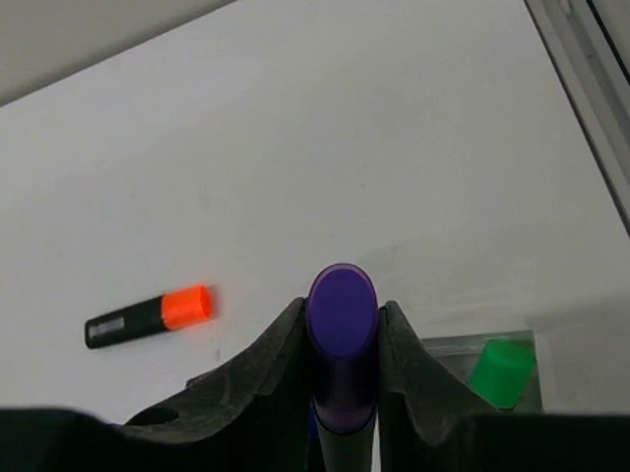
Of point (58,322) and point (509,102), the one with the larger depth is point (58,322).
The distance between the lens and point (171,212) is 466 mm.
The camera is separated from point (222,164) by 461 mm.
Looking through the camera, point (603,365) is about 322 mm away.
From the viewpoint of this photo, point (348,71) is 444 mm away.
